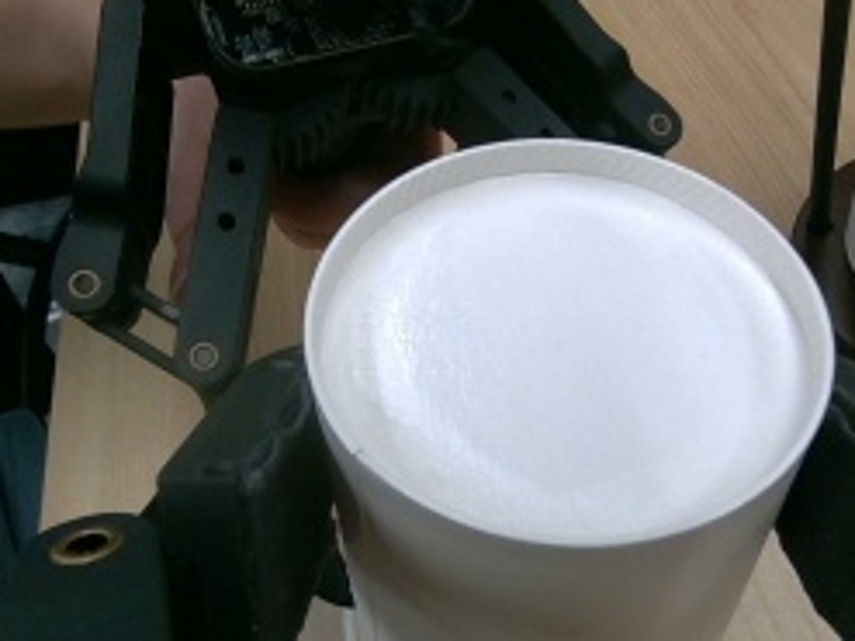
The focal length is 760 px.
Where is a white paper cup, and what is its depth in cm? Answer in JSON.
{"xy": [572, 344], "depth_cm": 8.2}
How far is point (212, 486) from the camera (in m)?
0.067
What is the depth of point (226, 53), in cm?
12.7
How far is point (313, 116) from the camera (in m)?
0.141
